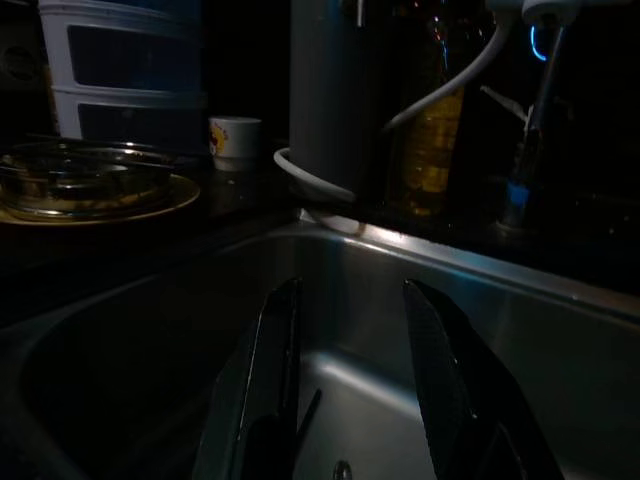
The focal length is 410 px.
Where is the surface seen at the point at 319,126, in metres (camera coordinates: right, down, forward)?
(-0.003, -0.129, 0.494)

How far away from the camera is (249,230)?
0.482 metres

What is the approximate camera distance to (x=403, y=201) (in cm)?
53.8

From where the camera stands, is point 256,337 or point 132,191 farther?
point 132,191

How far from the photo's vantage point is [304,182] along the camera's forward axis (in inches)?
19.23

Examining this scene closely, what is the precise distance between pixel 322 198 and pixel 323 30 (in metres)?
0.194

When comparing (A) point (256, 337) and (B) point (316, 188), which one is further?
(B) point (316, 188)

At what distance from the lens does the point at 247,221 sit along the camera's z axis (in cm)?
48.6

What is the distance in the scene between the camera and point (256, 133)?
659 millimetres

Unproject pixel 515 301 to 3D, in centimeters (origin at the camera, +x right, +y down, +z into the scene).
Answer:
(19.5, 7.0, 40.6)

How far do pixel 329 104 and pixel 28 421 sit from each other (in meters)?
0.405

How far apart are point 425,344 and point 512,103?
0.421m

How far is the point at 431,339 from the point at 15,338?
301 mm

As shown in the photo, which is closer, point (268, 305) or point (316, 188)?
point (268, 305)

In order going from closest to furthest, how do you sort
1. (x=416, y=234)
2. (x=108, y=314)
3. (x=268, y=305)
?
(x=268, y=305) < (x=108, y=314) < (x=416, y=234)

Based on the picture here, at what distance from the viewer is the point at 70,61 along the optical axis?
0.561 metres

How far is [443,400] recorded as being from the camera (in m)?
0.078

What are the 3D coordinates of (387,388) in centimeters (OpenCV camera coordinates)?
(8.1, 19.6, 50.2)

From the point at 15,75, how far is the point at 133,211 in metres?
0.710

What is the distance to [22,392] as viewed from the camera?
24.0 centimetres

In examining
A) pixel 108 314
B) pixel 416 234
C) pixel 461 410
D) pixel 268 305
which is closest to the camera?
pixel 461 410

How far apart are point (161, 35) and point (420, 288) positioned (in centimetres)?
63.0

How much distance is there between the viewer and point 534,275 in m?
0.401
